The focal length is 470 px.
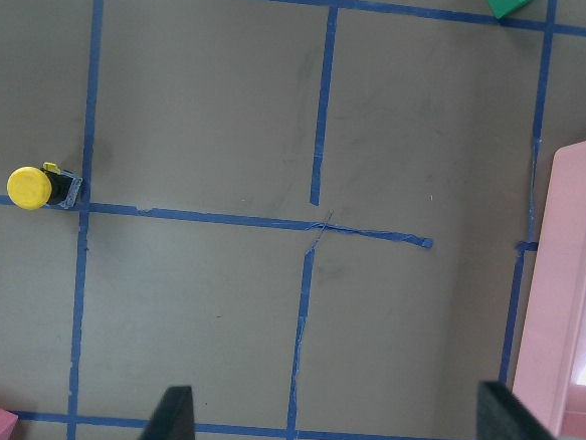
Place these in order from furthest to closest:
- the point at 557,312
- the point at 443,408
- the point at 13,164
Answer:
the point at 443,408 > the point at 13,164 > the point at 557,312

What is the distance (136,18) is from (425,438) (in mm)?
556

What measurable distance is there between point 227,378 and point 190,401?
393mm

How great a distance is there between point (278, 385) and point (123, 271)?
211 millimetres

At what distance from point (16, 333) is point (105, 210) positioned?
0.166 meters

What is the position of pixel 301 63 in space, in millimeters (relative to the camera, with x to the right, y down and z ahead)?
(8, -164, 493)

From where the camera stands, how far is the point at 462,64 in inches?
19.60

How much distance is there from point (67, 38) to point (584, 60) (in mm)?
547

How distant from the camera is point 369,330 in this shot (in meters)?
0.516

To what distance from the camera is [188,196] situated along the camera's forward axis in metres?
0.499

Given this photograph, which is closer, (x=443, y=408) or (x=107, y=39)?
(x=107, y=39)

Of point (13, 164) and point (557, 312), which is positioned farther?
point (13, 164)

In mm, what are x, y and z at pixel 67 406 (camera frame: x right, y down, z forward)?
(-248, 206, 512)

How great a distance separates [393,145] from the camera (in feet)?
1.647

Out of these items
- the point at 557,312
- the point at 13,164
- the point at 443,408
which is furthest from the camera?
the point at 443,408

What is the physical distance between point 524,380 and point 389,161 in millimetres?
280

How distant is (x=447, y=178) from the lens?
50.6 cm

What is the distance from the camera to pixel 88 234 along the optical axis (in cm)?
50.0

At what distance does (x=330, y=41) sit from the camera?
0.492 meters

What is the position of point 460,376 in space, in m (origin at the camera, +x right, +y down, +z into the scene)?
(0.190, 0.177, 0.523)

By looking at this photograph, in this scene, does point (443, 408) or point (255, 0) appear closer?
point (255, 0)

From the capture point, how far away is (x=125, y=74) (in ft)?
1.602

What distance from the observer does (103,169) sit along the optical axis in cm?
49.5
